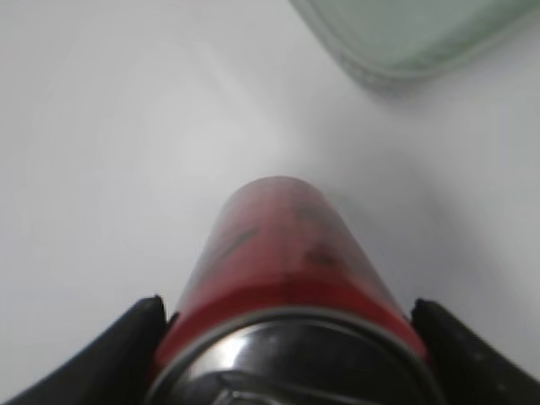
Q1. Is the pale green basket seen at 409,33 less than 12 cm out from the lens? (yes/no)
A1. no

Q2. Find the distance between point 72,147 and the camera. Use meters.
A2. 0.299

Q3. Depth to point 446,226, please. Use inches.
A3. 11.2

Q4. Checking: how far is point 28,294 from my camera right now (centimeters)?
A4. 30.8

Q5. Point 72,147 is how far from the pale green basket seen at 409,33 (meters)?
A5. 0.203

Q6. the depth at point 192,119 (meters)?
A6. 0.292

